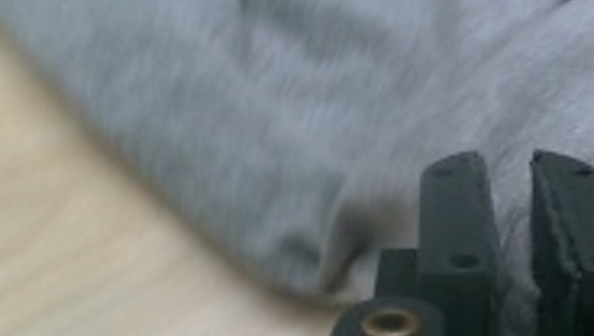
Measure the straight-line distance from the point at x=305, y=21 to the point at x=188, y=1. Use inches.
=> 1.4 in.
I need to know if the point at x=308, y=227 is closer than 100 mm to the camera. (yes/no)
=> No.
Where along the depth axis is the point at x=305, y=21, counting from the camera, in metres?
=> 0.224 m.
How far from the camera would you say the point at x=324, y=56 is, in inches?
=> 8.6 in.
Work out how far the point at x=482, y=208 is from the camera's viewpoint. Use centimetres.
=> 9.0 cm.
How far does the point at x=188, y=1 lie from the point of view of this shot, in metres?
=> 0.217 m.
